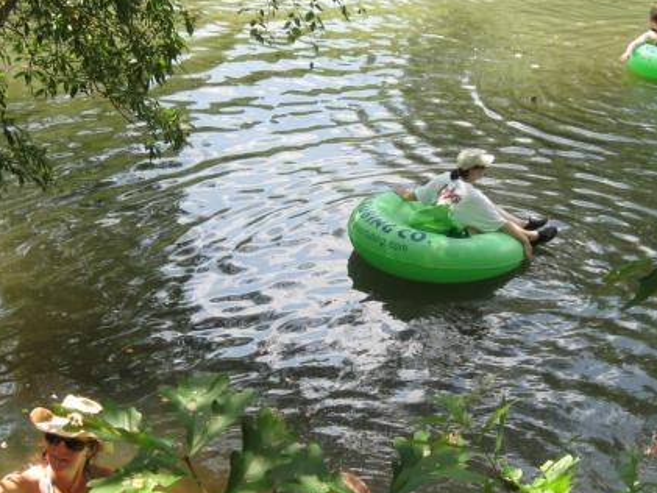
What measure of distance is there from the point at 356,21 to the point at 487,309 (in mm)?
6965

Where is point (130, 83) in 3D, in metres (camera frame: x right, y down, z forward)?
(-1.26, -1.04, 6.95)

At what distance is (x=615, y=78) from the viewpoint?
1241 cm

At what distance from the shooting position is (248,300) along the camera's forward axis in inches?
316

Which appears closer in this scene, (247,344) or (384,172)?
(247,344)

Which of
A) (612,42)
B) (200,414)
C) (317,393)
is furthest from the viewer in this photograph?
(612,42)

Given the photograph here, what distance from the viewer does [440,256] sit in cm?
811

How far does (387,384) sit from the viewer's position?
7133 mm

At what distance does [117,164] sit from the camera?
10.0 meters

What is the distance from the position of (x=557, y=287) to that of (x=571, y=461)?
19.9ft

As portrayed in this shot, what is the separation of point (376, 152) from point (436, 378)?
147 inches

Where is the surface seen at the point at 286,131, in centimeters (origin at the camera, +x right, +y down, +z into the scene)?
(-42, -114, 1085)

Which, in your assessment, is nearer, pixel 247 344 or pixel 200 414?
pixel 200 414

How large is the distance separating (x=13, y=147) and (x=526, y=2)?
9789mm

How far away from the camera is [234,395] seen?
1.87 m

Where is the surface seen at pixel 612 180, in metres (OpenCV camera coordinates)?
(2.59, -0.60, 9.93)

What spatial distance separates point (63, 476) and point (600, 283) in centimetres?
545

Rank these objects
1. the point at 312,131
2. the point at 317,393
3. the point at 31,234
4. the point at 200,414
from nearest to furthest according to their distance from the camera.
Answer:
the point at 200,414
the point at 317,393
the point at 31,234
the point at 312,131

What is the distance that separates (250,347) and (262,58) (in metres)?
5.98

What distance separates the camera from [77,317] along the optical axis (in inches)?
306

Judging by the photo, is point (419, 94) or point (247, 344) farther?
point (419, 94)

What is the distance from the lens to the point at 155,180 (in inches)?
384

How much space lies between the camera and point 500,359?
7.39m
